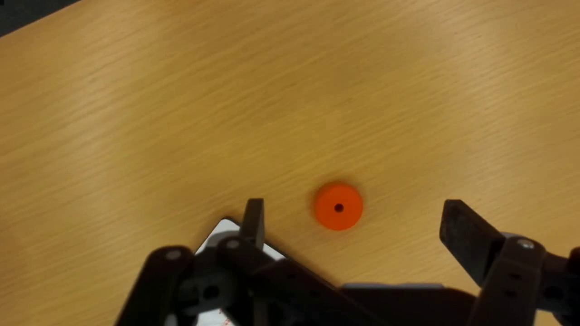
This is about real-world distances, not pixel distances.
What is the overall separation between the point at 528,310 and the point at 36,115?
286 millimetres

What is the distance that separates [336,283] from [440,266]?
0.286 feet

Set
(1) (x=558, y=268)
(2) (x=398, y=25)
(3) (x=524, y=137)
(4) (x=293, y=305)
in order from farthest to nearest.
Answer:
(3) (x=524, y=137)
(2) (x=398, y=25)
(1) (x=558, y=268)
(4) (x=293, y=305)

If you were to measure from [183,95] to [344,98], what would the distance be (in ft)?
0.371

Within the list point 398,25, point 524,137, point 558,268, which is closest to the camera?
point 558,268

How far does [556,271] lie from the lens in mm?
110

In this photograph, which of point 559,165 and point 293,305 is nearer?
point 293,305

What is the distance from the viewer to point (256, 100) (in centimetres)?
23.6

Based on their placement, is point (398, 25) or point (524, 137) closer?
point (398, 25)

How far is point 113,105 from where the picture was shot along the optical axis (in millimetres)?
232

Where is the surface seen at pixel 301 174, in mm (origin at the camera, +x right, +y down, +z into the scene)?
(7, 7, 251)

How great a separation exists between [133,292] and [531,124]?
28.1 centimetres

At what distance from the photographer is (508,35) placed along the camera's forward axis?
0.763 feet

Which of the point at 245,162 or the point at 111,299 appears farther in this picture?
the point at 111,299

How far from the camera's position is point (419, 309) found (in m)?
0.087

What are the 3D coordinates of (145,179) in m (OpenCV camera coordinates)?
(-0.108, 0.011, 0.246)

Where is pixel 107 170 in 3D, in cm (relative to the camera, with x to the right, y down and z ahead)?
(-13.4, 0.4, 24.2)

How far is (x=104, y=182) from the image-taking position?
24.4 cm

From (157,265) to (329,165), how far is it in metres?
0.167

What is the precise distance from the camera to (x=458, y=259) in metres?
0.145

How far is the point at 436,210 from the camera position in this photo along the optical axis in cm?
26.4

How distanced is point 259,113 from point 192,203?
0.085 m

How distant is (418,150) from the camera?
0.821 ft
